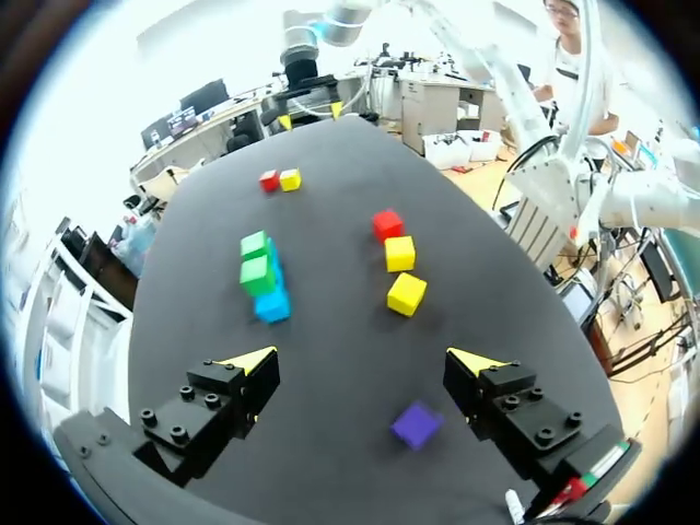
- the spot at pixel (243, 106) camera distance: 64.1 inches
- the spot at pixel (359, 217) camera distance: 14.0 inches
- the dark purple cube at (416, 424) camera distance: 6.2 inches
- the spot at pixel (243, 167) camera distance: 21.2 inches
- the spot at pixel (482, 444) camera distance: 6.0 inches
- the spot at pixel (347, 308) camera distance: 10.3 inches
